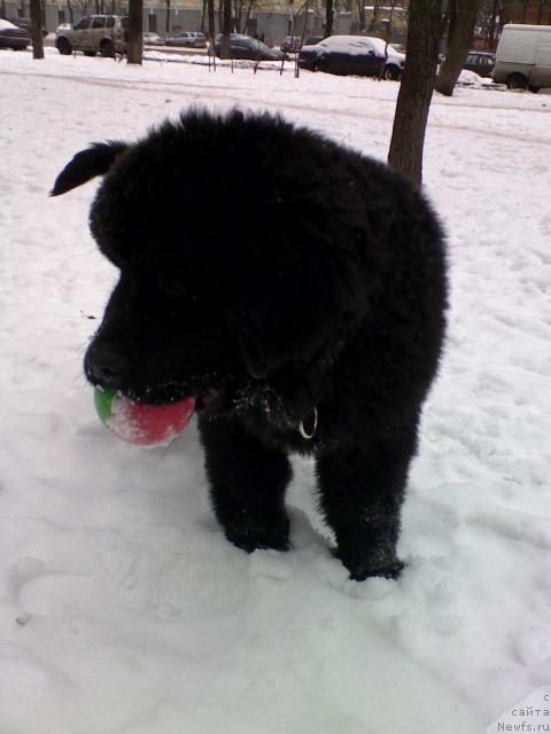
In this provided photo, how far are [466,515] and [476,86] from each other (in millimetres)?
24343

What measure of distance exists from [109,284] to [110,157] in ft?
8.29

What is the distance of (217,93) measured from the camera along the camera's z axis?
1375 cm

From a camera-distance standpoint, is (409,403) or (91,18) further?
(91,18)

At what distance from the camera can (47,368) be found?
3287mm

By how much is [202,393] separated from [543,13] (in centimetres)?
5061

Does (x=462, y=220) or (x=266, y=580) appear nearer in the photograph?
(x=266, y=580)

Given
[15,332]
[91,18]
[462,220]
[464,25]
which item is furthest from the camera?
[91,18]

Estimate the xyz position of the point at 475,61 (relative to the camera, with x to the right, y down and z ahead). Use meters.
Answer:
(10.09, -15.41, 31.62)

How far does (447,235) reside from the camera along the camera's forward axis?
2.08 m

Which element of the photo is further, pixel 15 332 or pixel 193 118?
pixel 15 332

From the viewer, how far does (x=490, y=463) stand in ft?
9.04

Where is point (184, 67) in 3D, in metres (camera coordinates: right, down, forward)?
(-3.08, -10.14, 21.22)

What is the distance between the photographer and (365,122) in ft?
33.7

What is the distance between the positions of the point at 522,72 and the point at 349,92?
11.5 meters

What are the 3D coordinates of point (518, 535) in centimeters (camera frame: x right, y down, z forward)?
(90, 63, 234)

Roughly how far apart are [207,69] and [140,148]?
21.7m

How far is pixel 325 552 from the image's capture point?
7.59 feet

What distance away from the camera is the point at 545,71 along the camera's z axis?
911 inches

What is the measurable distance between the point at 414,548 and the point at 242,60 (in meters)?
31.6

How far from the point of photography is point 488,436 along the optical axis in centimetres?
293

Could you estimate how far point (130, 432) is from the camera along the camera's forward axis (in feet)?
5.65

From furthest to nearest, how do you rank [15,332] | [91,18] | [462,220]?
[91,18]
[462,220]
[15,332]
